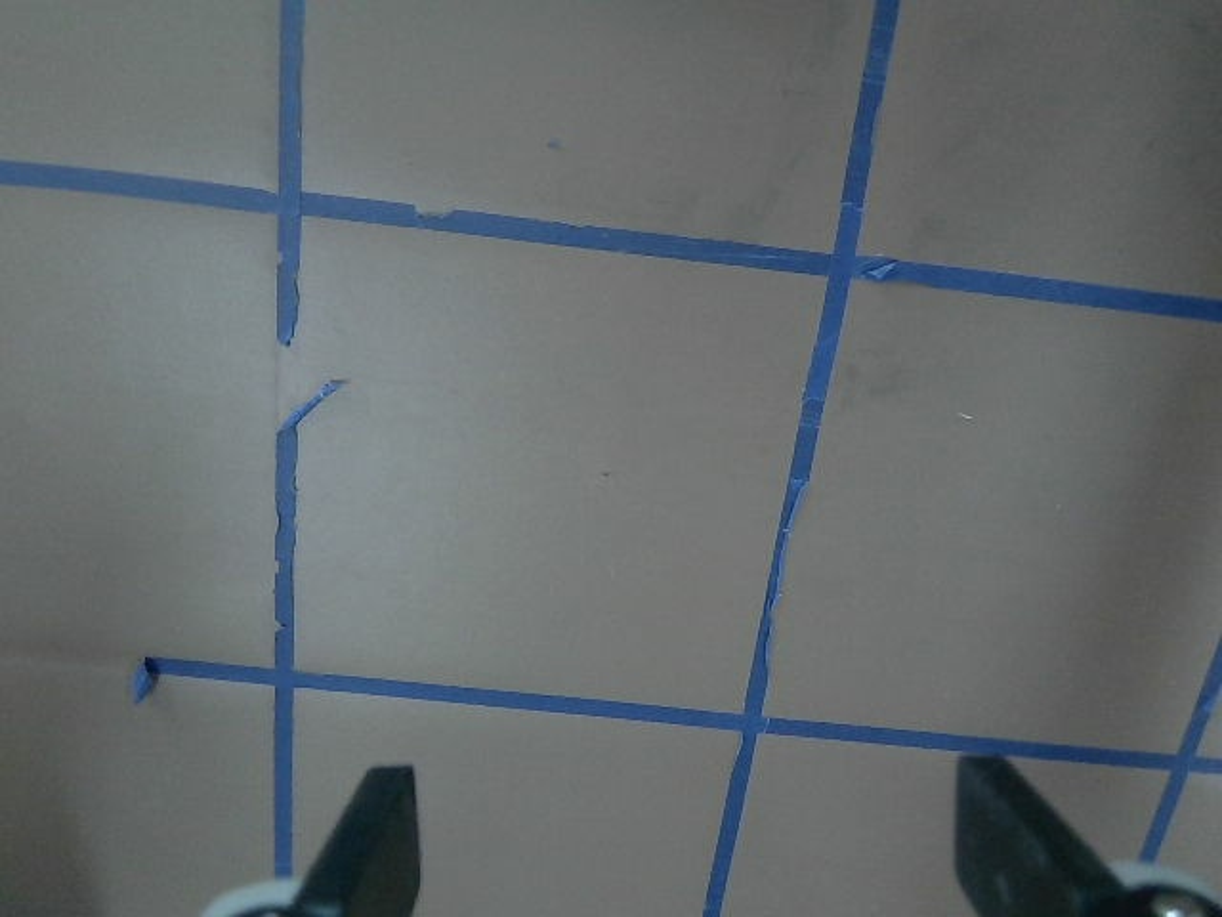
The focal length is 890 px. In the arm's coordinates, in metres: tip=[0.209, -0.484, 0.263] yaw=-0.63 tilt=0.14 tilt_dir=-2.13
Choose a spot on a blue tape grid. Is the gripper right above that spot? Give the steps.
Blue tape grid: at (287, 201)
Where the gripper would land: (637, 447)
Gap right in the image ≈ -0.148 m
Gap up in the image ≈ 0.115 m
Image right, in the arm's axes = (cos(yaw), sin(yaw)) = (cos(-0.63), sin(-0.63)) = (0.808, -0.589)
Image up, in the arm's axes = (-sin(yaw), cos(yaw)) = (0.589, 0.808)
Move = gap right × image right + gap up × image up = -0.148 × (0.808, -0.589) + 0.115 × (0.589, 0.808) = (-0.052, 0.180) m
New position = tip + move = (0.209, -0.484) + (-0.052, 0.180) = (0.157, -0.304) m
Distance to move = √((-0.052)² + 0.180²) = 0.187 m
Lined up (within 0.02 m)? 0.187 ≥ 0.02, so no
